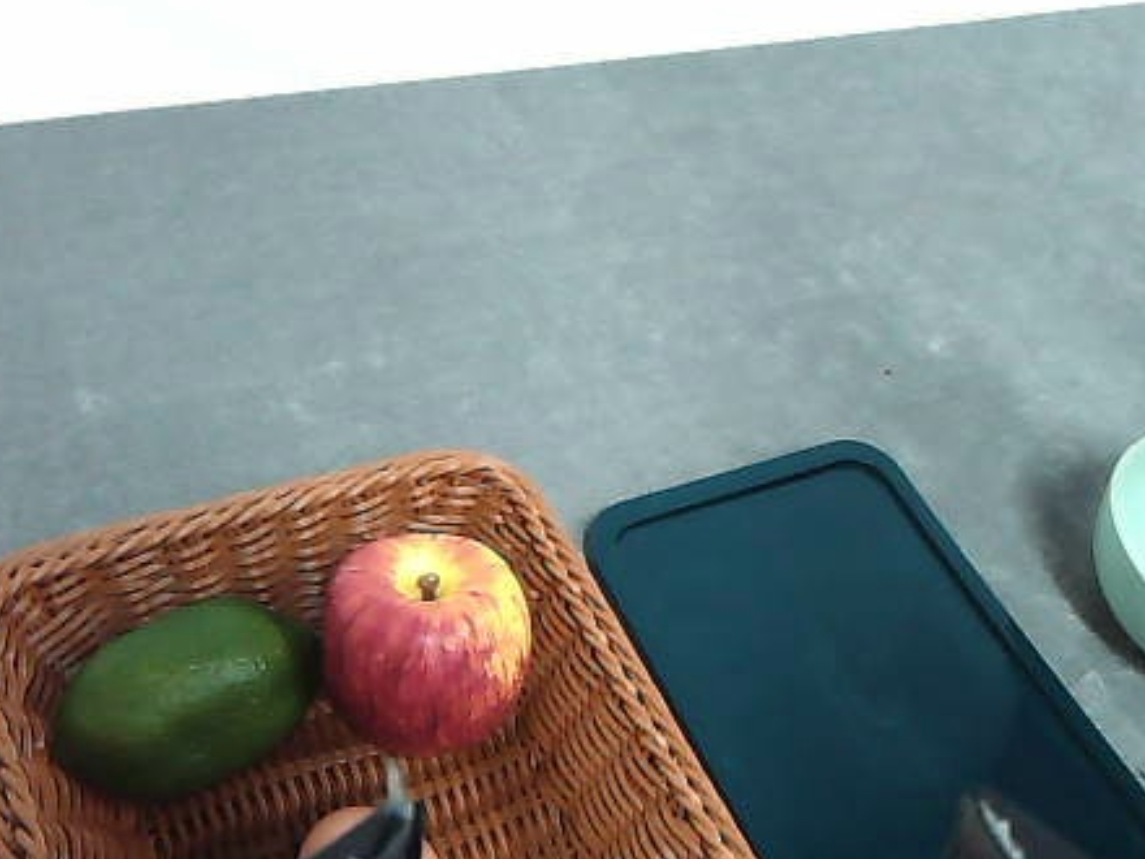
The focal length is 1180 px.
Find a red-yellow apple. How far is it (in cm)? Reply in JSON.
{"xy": [428, 615], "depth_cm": 38.4}
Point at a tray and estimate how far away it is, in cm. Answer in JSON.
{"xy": [839, 665], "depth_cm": 50.3}
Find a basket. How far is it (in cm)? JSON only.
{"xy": [584, 823], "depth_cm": 41.9}
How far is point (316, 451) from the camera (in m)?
0.53
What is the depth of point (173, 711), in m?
0.37
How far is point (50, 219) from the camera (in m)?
0.58
